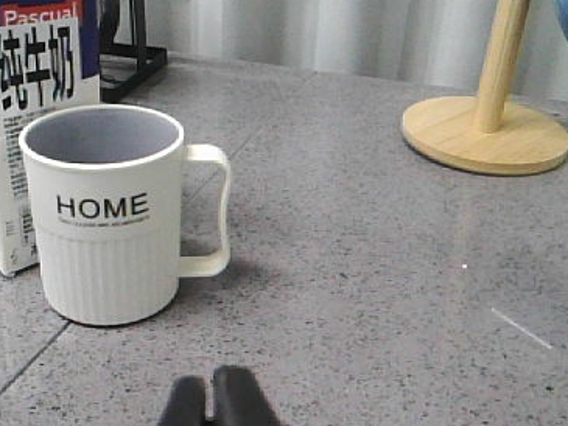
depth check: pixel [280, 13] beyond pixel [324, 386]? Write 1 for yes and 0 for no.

1

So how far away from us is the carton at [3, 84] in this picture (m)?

0.375 metres from the camera.

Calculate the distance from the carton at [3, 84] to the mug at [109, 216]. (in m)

I'd say 0.089 metres.

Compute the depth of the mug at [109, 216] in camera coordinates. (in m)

Roughly 0.361 metres from the viewpoint.

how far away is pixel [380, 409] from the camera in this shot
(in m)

Somewhere near 0.360 metres.

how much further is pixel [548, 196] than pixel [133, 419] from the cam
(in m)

Just about 0.222 metres.

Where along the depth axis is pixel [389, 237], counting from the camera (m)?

0.499 metres or so.

